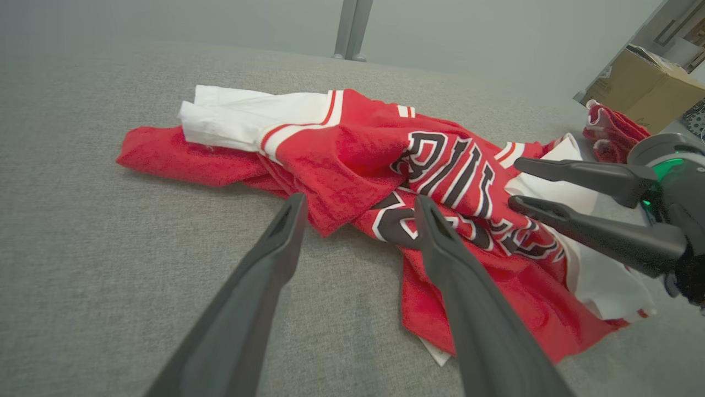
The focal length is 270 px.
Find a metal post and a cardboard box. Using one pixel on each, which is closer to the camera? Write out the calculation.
Metal post: at (347, 26), depth ≈ 56.3 cm
Cardboard box: at (644, 89), depth ≈ 81.4 cm
Compare the depths: 56.3 < 81.4
Closer: metal post
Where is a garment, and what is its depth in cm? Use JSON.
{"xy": [341, 160], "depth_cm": 15.1}
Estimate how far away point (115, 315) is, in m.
0.117
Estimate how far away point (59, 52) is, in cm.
21.9
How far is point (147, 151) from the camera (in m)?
0.153
